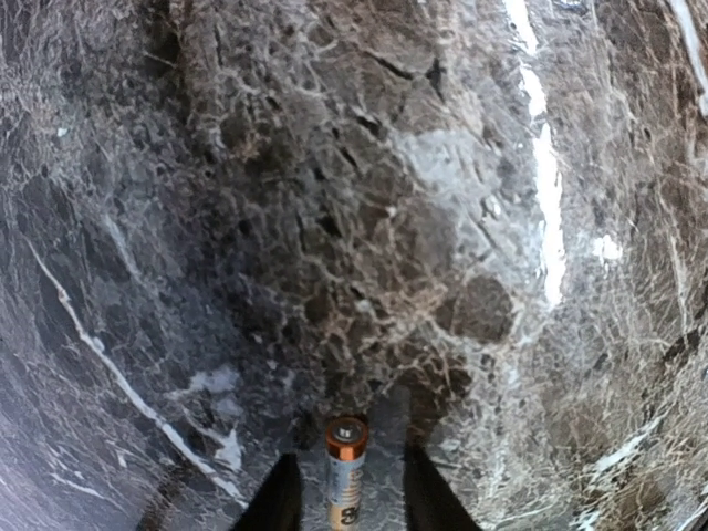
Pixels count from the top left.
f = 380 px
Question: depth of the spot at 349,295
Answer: 7.7 centimeters

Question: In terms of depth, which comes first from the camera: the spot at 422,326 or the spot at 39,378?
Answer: the spot at 422,326

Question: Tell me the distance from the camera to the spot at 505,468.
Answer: 9.4 centimeters

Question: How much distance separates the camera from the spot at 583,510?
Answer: 10.1 centimeters

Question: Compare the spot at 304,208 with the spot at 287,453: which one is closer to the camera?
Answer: the spot at 304,208

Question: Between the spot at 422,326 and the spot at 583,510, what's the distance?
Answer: 10.9 centimeters

